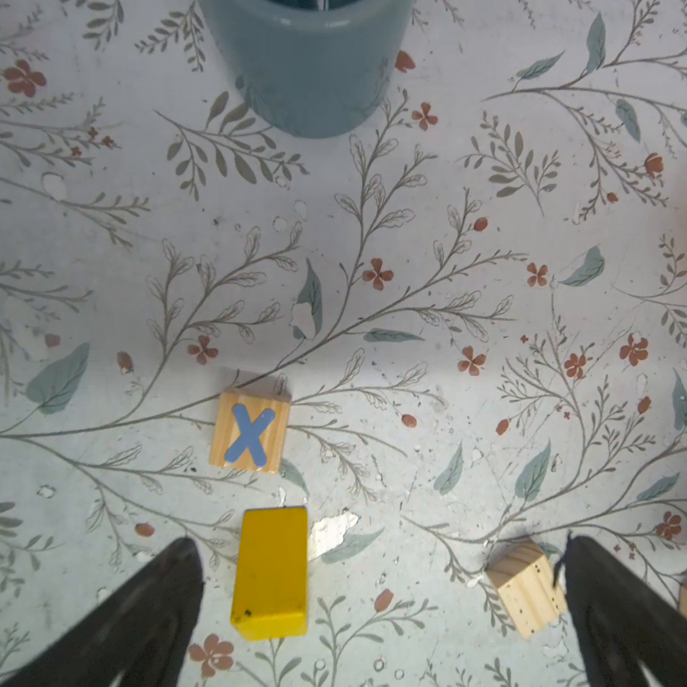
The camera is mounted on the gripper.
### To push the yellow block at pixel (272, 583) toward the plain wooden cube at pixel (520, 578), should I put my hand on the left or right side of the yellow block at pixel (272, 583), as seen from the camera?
left

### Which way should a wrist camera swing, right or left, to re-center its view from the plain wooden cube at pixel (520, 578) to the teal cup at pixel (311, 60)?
left

